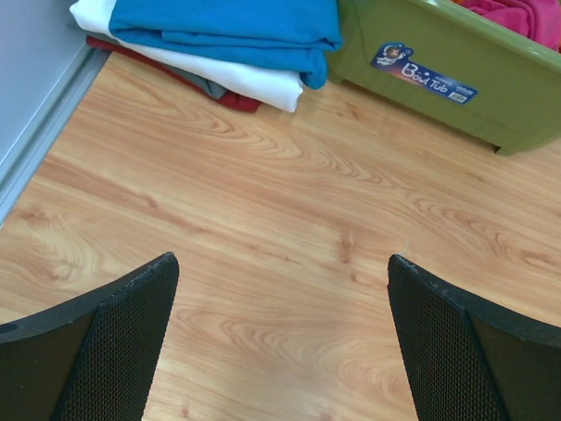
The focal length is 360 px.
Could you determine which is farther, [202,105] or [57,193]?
[202,105]

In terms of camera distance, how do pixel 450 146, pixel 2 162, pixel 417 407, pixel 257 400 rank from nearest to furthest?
pixel 417 407 → pixel 257 400 → pixel 2 162 → pixel 450 146

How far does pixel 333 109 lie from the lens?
453mm

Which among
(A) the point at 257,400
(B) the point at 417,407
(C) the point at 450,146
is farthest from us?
(C) the point at 450,146

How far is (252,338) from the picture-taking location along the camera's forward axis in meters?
0.346

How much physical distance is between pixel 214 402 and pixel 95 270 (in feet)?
0.534

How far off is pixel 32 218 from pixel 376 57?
0.384m

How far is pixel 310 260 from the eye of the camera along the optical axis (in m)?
0.384

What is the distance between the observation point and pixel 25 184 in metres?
0.353

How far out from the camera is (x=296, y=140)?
1.404 ft

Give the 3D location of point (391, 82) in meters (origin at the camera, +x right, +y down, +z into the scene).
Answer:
(0.130, -0.150, 0.419)

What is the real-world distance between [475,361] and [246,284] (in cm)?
29.5

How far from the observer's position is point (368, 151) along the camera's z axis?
44.5 centimetres

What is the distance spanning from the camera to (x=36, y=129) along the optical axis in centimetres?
37.7

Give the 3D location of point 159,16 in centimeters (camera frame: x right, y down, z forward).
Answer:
(-11.1, -17.8, 33.2)

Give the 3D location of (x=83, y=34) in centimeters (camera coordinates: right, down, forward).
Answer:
(-23.0, -20.6, 42.4)

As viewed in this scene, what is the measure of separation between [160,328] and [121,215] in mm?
257

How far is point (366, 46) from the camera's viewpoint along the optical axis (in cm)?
38.7

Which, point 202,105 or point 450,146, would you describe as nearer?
point 202,105

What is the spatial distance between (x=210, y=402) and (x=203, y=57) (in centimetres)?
32.4

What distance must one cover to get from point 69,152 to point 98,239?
0.321 feet

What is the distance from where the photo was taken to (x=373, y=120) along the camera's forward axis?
0.462 m
